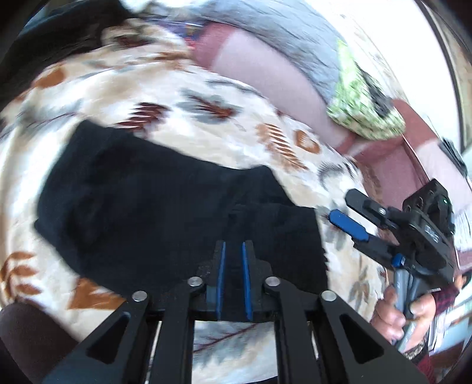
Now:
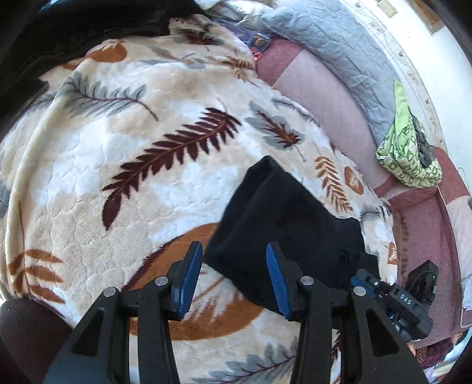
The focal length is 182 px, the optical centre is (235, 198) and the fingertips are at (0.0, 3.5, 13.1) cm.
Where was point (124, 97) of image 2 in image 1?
[66, 113]
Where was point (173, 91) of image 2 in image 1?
[106, 96]
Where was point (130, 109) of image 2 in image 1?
[71, 121]
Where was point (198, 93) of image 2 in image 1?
[130, 92]
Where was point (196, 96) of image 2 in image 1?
[128, 96]
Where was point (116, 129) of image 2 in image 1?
[62, 141]
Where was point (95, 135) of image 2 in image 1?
[47, 150]
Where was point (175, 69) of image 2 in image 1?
[105, 77]
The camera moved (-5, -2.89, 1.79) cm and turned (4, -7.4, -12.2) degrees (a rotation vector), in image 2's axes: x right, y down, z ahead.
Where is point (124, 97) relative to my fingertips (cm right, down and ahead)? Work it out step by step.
Same point in image 1: (66, 113)
Lens distortion: too large to triangulate
Depth by eye ≈ 16.0 cm
Right of the camera ≈ -13.0 cm
Down from the camera ≈ -11.8 cm
From the fingertips = (right, down, depth) − fingertips = (-13.0, -11.8, 16.0) − (0.0, 3.5, 13.1) = (-13.0, -15.3, 2.9) cm
Between the fingers? no
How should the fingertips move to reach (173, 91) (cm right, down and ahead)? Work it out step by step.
Same point in image 1: (106, 96)
Lens distortion: too large to triangulate
Depth by eye ≈ 20.2 cm
Right of the camera ≈ -8.1 cm
Down from the camera ≈ -14.2 cm
From the fingertips = (right, down, depth) − fingertips = (-8.1, -14.2, 20.2) − (0.0, 3.5, 13.1) = (-8.1, -17.7, 7.1) cm
Between the fingers? no
